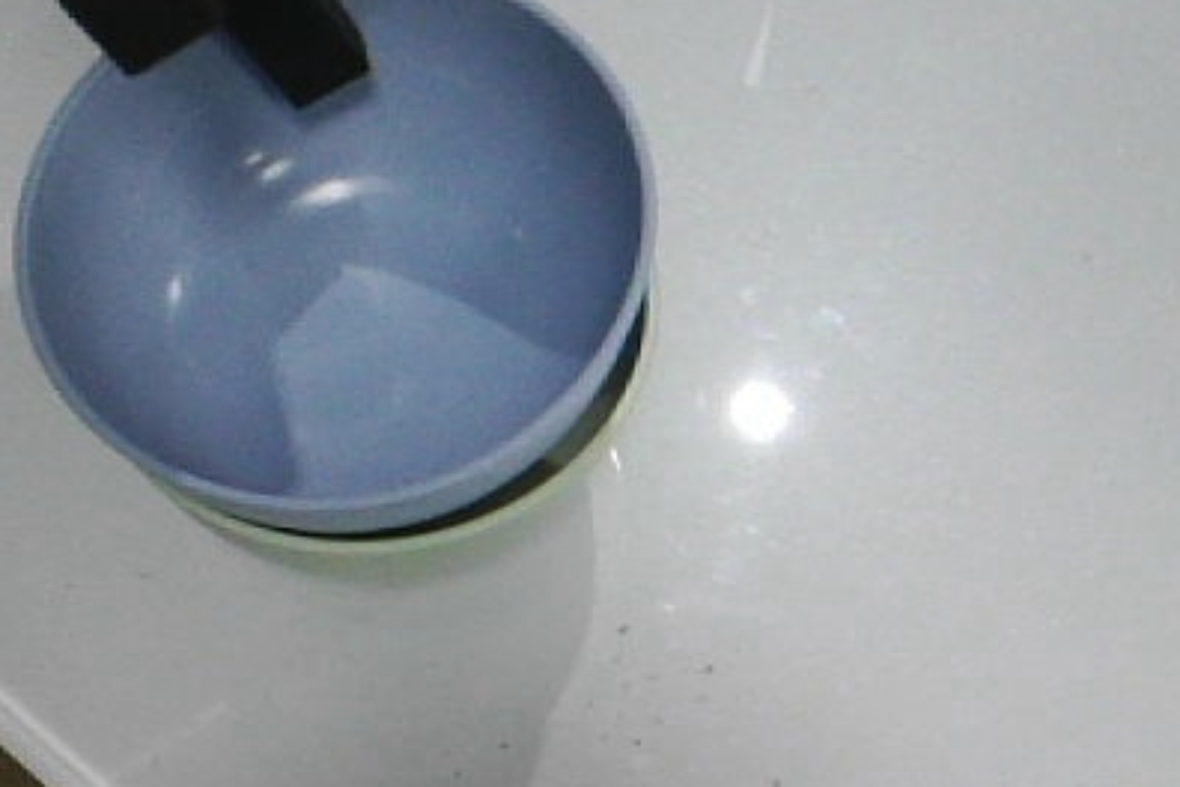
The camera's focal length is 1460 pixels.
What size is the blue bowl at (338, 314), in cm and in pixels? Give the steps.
Real span ~ 14.0 cm
Edge pixels: (61, 389), (634, 122)
Span in the image = sqrt((634 - 61)**2 + (389 - 122)**2) = 632 px
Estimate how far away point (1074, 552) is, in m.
0.380
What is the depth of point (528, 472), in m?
0.329
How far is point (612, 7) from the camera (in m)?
0.461
